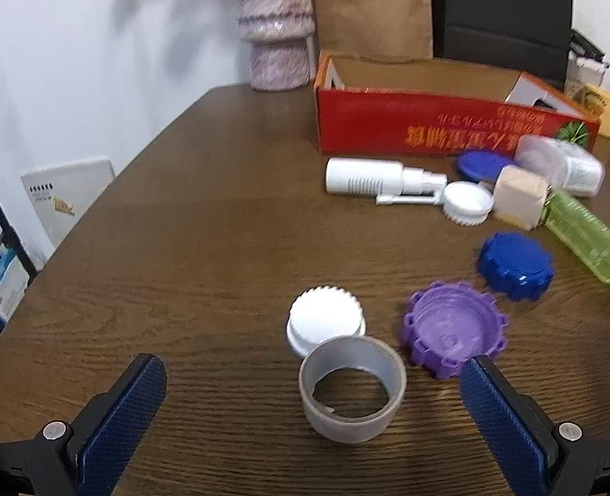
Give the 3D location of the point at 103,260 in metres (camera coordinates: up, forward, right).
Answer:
(-0.009, 0.243, -0.160)

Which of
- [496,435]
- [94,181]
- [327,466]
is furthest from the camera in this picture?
[94,181]

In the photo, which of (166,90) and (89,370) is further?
(166,90)

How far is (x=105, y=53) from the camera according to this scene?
610 mm

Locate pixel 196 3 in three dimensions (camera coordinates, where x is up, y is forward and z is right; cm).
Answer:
(48.8, 54.5, -21.8)

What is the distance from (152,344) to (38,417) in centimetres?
9.0

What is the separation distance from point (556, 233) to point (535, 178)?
4.9 cm

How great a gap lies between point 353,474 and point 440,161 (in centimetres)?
29.6

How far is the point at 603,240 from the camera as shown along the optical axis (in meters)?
0.183

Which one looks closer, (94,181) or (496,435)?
(496,435)

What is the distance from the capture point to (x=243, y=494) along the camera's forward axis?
0.391 ft

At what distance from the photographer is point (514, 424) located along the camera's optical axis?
0.218ft

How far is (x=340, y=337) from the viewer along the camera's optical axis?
0.493ft

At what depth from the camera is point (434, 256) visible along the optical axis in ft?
0.729

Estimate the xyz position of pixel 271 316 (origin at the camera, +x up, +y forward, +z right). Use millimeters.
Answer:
(-38, 194, -19)

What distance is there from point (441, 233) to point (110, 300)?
23.9cm

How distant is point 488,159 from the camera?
0.297 metres

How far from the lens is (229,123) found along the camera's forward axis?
1.461ft

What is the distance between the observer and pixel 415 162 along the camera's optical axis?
12.79 inches

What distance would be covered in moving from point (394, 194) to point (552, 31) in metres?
0.511

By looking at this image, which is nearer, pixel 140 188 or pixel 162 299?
pixel 162 299

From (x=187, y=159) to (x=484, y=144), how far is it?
32.1 centimetres

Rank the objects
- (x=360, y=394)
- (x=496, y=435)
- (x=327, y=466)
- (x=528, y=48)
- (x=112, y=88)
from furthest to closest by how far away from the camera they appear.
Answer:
1. (x=112, y=88)
2. (x=528, y=48)
3. (x=360, y=394)
4. (x=327, y=466)
5. (x=496, y=435)
